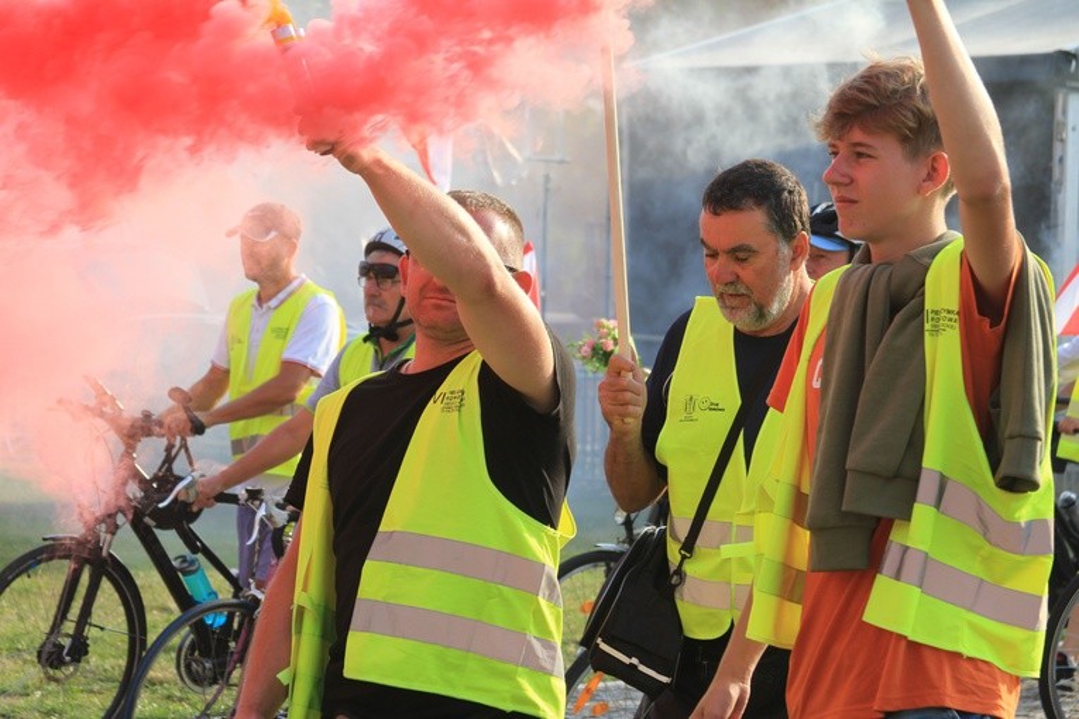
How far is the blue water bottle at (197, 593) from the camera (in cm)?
1424.9
